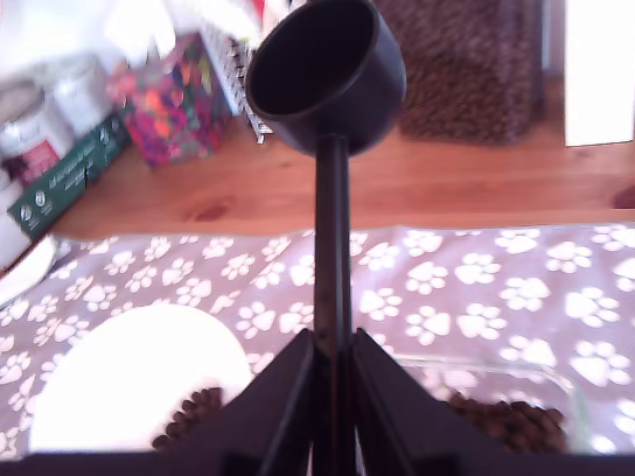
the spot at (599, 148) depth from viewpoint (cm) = 47.7
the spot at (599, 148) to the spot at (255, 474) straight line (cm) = 49.6
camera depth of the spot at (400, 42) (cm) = 50.0
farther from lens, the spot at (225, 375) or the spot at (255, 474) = spot at (225, 375)
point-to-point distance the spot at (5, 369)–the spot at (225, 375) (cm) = 27.6
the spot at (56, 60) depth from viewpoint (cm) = 76.3
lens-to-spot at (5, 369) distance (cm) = 48.4
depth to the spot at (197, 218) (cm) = 58.3
